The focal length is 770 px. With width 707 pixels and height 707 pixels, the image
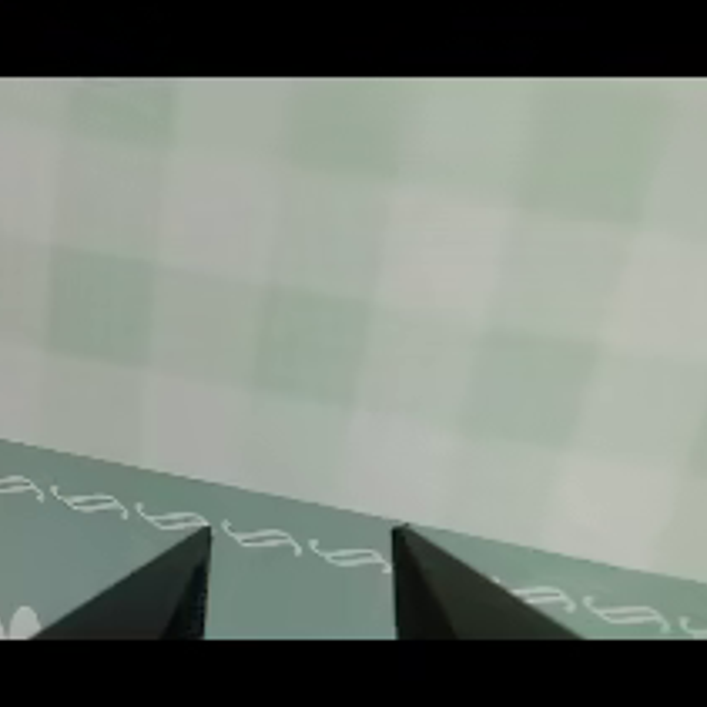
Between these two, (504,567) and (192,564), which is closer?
(192,564)

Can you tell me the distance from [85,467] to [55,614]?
69 mm

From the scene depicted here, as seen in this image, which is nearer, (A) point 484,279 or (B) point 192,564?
(B) point 192,564

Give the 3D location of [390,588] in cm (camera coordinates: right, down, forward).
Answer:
(1.4, 9.1, 29.6)

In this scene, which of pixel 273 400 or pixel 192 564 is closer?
pixel 192 564

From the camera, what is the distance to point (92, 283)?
28.3 cm

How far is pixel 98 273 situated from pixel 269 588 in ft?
0.46

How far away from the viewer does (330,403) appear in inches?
11.21

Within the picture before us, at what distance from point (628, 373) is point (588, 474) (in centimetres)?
3.9

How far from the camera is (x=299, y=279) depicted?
277 mm

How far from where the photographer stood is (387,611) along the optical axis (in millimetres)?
298

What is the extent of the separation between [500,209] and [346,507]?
12.2cm

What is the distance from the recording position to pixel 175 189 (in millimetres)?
274

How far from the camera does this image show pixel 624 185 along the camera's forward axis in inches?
10.38

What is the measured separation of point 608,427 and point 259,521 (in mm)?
133

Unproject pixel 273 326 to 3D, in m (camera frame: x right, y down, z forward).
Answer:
(-0.029, -0.010, 0.281)

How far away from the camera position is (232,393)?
287 mm

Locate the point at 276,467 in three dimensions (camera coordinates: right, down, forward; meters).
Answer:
(-0.029, 0.044, 0.291)

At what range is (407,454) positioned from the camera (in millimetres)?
286

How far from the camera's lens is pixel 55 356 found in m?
0.29

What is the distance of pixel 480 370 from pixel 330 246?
0.07 metres
